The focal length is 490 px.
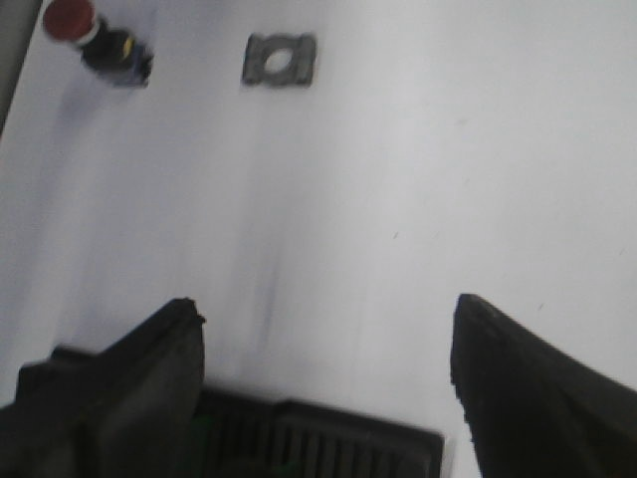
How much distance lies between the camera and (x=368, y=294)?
1.017ft

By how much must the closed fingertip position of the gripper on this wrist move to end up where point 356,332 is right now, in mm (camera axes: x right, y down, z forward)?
(24, 38, 190)

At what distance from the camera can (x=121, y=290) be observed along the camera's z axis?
0.351 m

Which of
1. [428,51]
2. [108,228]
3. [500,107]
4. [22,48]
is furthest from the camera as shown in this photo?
[22,48]

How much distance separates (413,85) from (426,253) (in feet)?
0.384

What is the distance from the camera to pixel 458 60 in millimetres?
334

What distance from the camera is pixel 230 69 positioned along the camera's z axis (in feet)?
1.235

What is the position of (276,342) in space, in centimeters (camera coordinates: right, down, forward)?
(-2.8, 8.0, 31.7)

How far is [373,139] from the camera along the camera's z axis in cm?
33.4

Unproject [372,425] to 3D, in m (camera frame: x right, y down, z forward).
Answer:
(0.031, 0.121, 0.288)

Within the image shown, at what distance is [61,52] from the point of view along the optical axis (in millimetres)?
418

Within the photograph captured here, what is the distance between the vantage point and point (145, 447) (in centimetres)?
7.9

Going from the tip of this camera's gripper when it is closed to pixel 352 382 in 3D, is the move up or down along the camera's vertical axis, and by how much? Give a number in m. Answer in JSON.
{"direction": "down", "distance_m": 0.067}

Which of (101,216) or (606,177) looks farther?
(101,216)

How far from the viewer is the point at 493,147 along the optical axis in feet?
1.028

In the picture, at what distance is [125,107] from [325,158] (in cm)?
17.1

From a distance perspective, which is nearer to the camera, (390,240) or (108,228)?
(390,240)

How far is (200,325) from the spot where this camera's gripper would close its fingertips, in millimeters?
28

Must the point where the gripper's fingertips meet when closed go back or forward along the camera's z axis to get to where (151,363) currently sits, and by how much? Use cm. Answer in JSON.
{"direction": "back", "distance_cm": 3.6}

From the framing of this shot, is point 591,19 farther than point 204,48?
No

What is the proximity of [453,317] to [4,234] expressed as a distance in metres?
0.392

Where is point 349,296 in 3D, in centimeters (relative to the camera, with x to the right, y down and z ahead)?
(2.0, 4.9, 31.3)

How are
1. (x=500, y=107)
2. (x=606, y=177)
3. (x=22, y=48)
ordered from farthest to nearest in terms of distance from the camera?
(x=22, y=48) → (x=500, y=107) → (x=606, y=177)

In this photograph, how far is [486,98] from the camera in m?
0.323

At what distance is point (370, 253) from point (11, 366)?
272mm

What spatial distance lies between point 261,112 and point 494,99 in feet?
0.529

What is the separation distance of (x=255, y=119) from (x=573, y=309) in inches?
9.51
